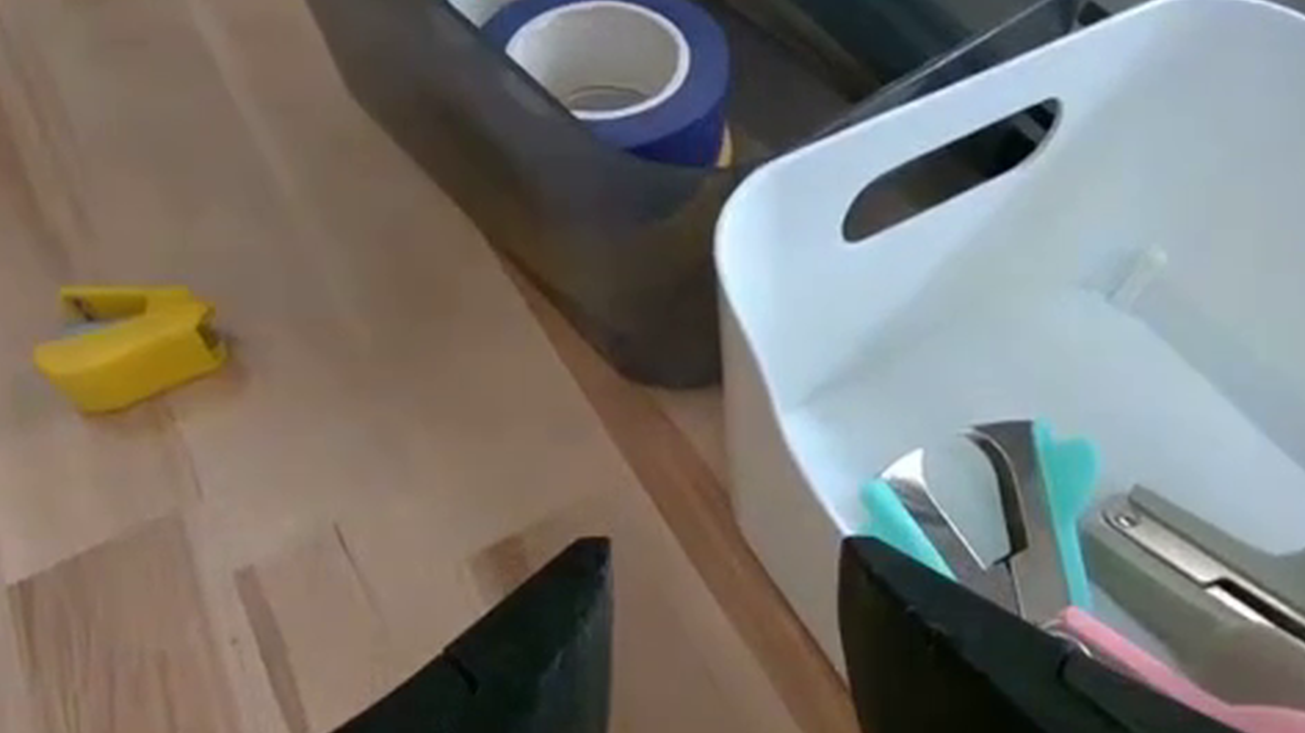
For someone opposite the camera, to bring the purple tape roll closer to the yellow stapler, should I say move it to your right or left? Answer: right
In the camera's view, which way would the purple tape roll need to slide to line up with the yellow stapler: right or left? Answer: left
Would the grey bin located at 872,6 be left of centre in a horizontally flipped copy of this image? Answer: yes
